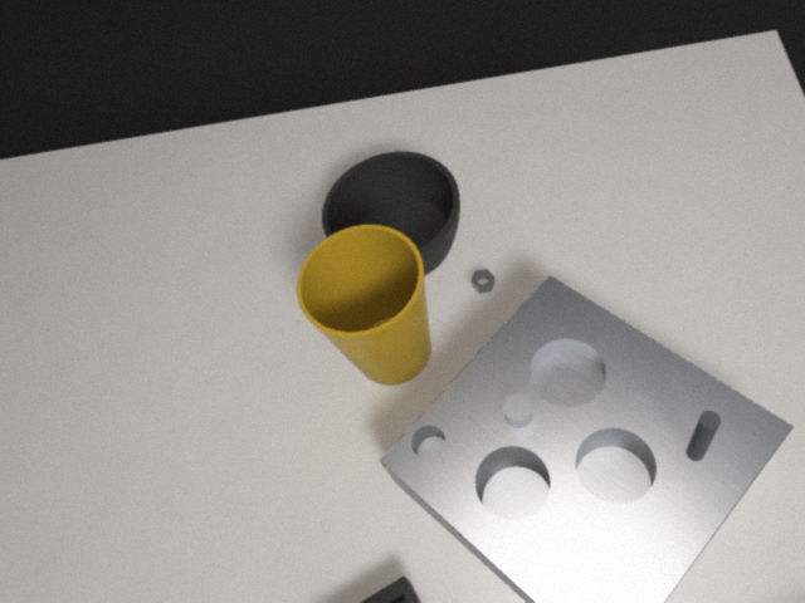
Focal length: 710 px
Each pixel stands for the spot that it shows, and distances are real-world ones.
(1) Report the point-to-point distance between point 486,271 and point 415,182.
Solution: 10 centimeters
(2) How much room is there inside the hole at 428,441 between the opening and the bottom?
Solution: 2 centimeters
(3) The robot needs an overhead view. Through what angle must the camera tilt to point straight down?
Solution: 32°
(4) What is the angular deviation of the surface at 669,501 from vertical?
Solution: 90°
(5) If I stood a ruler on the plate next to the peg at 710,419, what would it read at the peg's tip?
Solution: 5 centimeters
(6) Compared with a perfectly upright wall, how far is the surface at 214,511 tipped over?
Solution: 90°
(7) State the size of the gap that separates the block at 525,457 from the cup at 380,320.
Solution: 4 centimeters
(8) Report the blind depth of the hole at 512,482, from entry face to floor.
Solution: 4 centimeters
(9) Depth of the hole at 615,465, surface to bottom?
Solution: 3 centimeters
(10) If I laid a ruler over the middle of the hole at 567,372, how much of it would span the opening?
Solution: 5 centimeters
